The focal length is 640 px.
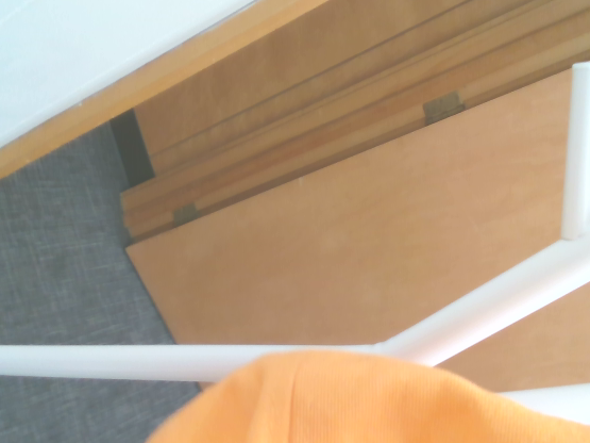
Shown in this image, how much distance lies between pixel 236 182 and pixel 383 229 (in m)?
0.468

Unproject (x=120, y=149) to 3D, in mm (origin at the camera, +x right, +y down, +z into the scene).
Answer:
(-575, -238, 2132)

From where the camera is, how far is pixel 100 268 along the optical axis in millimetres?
1942

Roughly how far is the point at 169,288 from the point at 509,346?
1.024 metres

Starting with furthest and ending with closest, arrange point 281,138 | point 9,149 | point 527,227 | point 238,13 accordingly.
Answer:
point 281,138 > point 527,227 > point 9,149 > point 238,13

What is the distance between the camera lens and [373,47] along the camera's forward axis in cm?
160.8

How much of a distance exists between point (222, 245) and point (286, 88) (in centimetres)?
49.2

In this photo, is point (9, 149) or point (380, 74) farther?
point (380, 74)

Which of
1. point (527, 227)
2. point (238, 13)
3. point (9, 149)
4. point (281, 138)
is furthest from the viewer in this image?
point (281, 138)

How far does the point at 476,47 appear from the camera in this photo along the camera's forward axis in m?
1.453

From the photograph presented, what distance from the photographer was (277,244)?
5.903ft

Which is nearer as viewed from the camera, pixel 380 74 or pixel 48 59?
pixel 48 59

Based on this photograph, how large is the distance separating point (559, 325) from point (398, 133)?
588 millimetres

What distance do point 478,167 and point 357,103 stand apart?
1.139ft

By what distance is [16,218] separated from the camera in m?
1.728

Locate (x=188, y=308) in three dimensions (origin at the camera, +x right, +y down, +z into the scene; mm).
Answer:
(-331, 270, 2021)

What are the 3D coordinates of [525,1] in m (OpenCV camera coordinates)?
(0.504, -0.481, 1.408)

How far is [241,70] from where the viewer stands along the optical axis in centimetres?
184.3

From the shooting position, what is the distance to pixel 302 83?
1.729m

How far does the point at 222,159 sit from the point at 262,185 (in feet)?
0.502

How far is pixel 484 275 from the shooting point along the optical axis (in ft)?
5.062

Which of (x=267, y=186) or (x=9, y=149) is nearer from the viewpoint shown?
(x=9, y=149)

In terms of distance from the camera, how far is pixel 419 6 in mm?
1540
